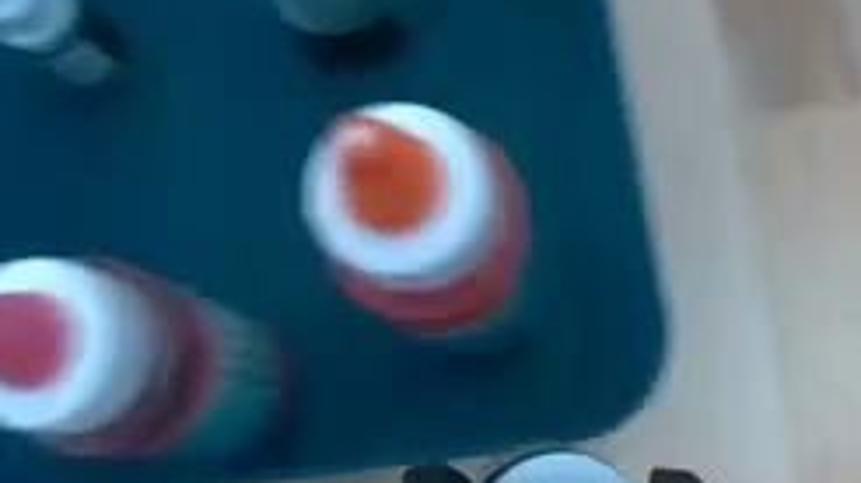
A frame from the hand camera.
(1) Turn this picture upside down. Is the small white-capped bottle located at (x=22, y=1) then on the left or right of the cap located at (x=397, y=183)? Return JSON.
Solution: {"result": "right"}
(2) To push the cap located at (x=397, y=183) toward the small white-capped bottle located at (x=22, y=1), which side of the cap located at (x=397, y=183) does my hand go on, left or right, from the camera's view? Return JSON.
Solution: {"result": "right"}
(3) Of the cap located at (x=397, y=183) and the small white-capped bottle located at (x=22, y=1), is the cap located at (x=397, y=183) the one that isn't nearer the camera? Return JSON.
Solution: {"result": "no"}
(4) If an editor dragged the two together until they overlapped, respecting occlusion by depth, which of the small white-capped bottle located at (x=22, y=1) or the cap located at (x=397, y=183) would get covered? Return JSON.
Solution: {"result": "the small white-capped bottle"}
